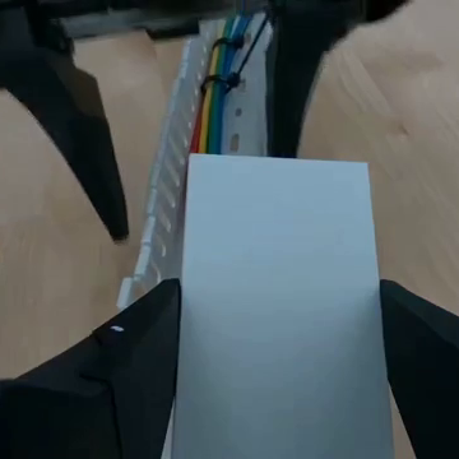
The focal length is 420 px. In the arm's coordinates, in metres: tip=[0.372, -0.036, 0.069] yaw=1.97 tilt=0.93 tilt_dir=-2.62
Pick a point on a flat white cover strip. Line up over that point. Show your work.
Flat white cover strip: at (278, 293)
Going straight down, the gripper lands at: (275, 301)
Error right in the image ≈ 0.001 m
Error up in the image ≈ -0.001 m
Image right, in the arm's axes = (cos(yaw), sin(yaw)) = (cos(1.97), sin(1.97)) = (-0.389, 0.921)
Image up, in the arm's axes = (-sin(yaw), cos(yaw)) = (-0.921, -0.389)
Move = error right · image right + error up · image up = 0.001 · (-0.389, 0.921) + (-0.001) · (-0.921, -0.389) = (0.001, 0.001) m
Goal = tip + move = (0.372, -0.036) + (0.001, 0.001) = (0.373, -0.035) m
Length of the move = √(0.001² + 0.001²) = 0.001 m
Already lined up (within 0.02 m)? 0.001 < 0.02, so yes
